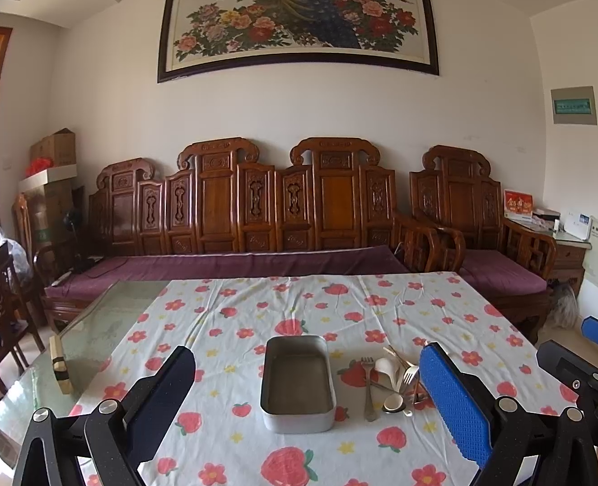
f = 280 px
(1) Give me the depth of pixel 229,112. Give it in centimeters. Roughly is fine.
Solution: 153 centimeters
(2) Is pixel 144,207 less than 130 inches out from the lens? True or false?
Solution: true
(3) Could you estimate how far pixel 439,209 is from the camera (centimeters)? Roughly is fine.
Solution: 155 centimeters
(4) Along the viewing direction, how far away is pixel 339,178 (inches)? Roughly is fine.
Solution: 61 inches
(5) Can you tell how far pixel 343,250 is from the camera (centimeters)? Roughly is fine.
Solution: 155 centimeters
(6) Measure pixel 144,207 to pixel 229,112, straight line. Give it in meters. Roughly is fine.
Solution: 0.81 meters
